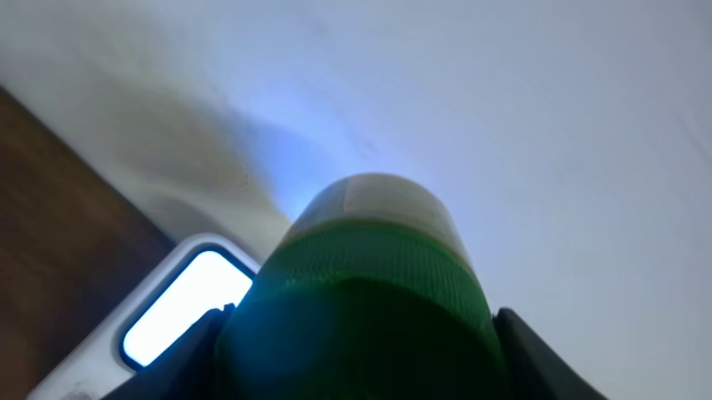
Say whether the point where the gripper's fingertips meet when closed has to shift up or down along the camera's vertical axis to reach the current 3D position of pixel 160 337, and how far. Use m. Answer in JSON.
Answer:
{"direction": "down", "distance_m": 0.049}

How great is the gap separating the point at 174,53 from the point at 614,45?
0.869 feet

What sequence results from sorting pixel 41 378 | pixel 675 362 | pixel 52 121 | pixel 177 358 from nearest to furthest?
pixel 177 358, pixel 41 378, pixel 675 362, pixel 52 121

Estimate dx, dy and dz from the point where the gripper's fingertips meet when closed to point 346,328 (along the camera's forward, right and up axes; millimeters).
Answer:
(-25, -1, 10)

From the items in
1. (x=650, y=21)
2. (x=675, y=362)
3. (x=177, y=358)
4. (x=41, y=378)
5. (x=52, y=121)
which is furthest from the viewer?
(x=52, y=121)

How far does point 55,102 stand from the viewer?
0.964 feet

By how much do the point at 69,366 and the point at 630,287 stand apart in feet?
1.123

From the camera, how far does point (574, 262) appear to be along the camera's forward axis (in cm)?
23.8

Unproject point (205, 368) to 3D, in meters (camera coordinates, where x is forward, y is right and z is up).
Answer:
(0.077, -0.032, -0.036)

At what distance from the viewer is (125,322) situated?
20.9 centimetres

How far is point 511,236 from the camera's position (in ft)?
0.794

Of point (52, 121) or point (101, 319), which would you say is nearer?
point (101, 319)

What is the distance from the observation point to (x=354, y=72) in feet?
0.726

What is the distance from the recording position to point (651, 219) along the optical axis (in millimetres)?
216

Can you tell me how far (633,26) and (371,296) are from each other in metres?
0.201

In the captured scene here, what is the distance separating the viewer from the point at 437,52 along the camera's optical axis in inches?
8.10

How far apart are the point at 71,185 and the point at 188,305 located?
0.160 m

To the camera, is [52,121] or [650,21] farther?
[52,121]

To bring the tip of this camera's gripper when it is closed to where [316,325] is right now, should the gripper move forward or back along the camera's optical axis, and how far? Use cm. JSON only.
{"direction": "back", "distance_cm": 2.4}

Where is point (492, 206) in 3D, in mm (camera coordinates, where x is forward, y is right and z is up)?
(237, 92, -5)

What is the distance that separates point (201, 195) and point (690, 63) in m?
0.322

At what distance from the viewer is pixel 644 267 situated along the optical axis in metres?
0.229

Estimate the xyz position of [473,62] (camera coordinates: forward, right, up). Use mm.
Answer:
(204, 68, 77)

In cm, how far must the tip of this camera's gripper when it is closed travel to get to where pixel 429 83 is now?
16.4

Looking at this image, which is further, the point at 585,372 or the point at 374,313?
the point at 585,372

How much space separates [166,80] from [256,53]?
0.077m

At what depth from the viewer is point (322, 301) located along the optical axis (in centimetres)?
6.9
